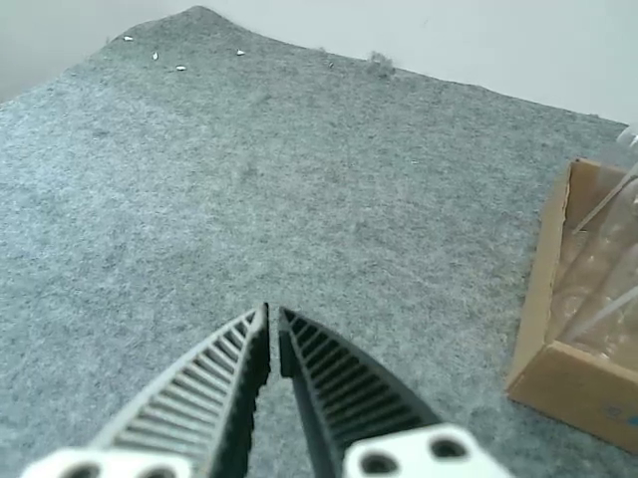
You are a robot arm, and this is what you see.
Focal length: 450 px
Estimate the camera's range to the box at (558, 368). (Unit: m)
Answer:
0.212
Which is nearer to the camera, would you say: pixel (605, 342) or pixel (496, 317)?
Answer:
pixel (605, 342)
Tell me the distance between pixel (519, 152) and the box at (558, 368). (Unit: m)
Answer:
0.261
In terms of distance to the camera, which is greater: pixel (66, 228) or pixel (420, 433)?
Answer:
pixel (66, 228)
